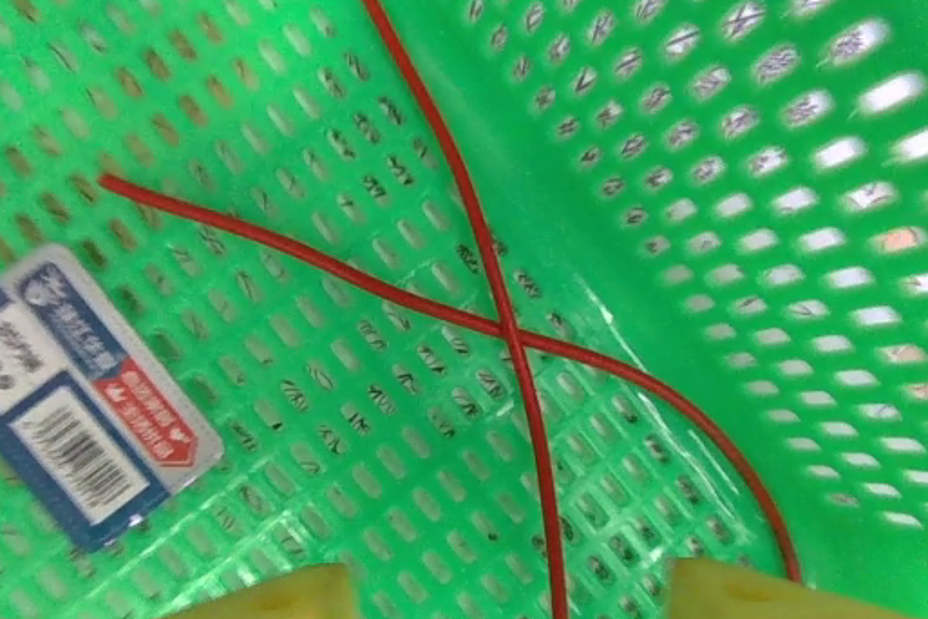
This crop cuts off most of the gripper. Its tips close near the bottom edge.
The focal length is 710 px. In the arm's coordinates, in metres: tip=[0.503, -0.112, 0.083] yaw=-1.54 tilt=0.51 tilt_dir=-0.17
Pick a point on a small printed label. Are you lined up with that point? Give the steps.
Small printed label: pixel (40, 362)
Going straight down, the gripper lands at: (478, 512)
Offset right in the image ≈ -0.086 m
Offset up in the image ≈ 0.034 m
Image right, in the arm's axes = (cos(yaw), sin(yaw)) = (cos(-1.54), sin(-1.54)) = (0.031, -1.000)
Image up, in the arm's axes = (-sin(yaw), cos(yaw)) = (1.000, 0.031)
Move = offset right · image right + offset up · image up = -0.086 · (0.031, -1.000) + 0.034 · (1.000, 0.031) = (0.031, 0.087) m
New position = tip + move = (0.503, -0.112) + (0.031, 0.087) = (0.534, -0.025) m
Distance to move = √(0.031² + 0.087²) = 0.092 m
Lined up (within 0.02 m)? 0.092 ≥ 0.02, so no
